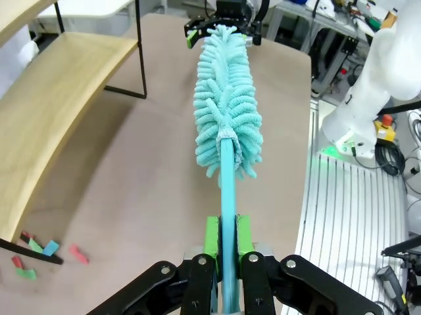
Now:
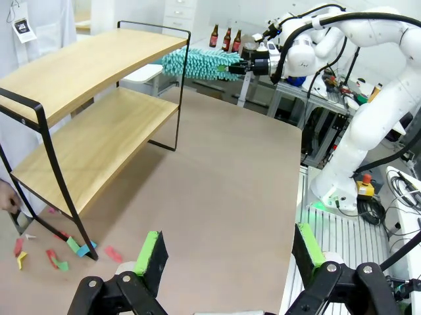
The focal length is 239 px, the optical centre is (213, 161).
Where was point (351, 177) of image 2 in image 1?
[371, 121]
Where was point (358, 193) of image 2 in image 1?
[377, 138]
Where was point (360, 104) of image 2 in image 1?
[374, 30]
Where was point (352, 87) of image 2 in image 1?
[362, 9]
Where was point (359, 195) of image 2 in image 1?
[378, 139]
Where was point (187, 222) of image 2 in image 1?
[163, 200]
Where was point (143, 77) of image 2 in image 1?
[111, 8]
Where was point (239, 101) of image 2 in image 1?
hidden
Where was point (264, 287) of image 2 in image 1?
hidden
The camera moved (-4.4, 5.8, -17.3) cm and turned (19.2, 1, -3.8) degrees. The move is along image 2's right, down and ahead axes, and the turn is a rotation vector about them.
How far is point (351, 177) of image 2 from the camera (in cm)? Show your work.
Same point in image 1: (371, 121)
Lens distortion: too large to triangulate
Depth by eye ≈ 80.7 cm
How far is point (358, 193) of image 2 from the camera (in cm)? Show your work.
Same point in image 1: (377, 138)
Lens distortion: too large to triangulate
Depth by eye ≈ 88.2 cm
